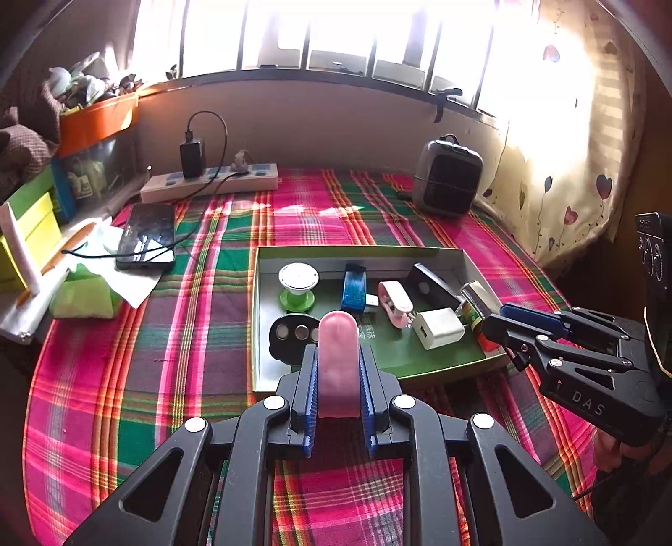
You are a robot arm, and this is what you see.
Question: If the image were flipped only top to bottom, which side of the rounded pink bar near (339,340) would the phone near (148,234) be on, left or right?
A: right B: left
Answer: B

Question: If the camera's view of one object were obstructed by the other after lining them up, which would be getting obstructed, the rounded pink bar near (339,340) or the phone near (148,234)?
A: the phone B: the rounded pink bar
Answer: A

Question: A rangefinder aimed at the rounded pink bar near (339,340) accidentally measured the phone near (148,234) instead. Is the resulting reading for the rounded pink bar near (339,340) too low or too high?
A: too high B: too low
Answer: A

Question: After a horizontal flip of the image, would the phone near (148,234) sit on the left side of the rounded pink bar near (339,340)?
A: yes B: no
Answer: B

